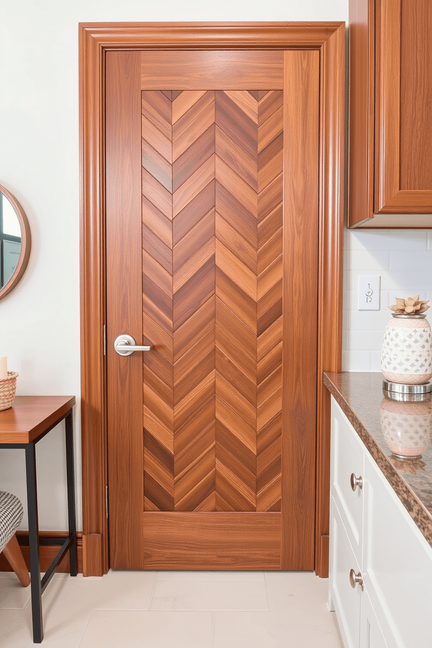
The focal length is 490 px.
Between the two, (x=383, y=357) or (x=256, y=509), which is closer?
(x=383, y=357)

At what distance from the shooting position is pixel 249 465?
2.05 metres

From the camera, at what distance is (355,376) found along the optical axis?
6.29 ft

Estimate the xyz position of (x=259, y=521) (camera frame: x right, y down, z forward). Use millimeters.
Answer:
(183, 828, 2062)

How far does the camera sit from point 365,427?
122 cm

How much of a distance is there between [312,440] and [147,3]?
186 centimetres

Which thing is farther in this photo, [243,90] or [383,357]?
[243,90]

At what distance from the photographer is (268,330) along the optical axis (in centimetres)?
201

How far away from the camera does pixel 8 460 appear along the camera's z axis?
2.09 meters

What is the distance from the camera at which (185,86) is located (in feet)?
6.37

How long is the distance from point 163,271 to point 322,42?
108cm

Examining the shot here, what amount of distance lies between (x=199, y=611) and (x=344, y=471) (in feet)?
2.59

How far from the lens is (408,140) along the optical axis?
1507 mm

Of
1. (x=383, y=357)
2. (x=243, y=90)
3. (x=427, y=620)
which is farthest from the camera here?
(x=243, y=90)

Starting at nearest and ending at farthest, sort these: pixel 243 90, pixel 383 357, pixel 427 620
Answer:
pixel 427 620
pixel 383 357
pixel 243 90

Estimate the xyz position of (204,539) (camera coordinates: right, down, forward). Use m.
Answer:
(-0.05, 0.90, 2.06)

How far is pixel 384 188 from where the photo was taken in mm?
1521

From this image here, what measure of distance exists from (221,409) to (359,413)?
2.60 feet

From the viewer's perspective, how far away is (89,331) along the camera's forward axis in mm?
2002

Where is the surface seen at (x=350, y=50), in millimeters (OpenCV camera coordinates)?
(512, -1041, 1874)

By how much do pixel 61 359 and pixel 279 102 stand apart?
136 centimetres

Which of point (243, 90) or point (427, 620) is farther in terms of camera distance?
point (243, 90)

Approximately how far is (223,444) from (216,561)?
0.49 meters
